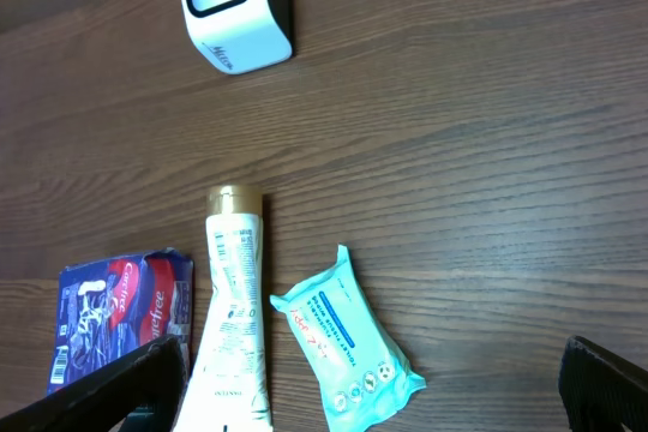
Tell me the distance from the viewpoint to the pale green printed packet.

28.0 centimetres

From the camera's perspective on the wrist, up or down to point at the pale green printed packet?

down

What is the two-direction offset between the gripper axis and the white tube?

11.6 centimetres to the left, 19.6 centimetres down

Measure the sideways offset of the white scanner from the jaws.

12.2 centimetres to the left

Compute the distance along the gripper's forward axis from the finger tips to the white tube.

14.5 centimetres

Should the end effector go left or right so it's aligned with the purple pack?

left

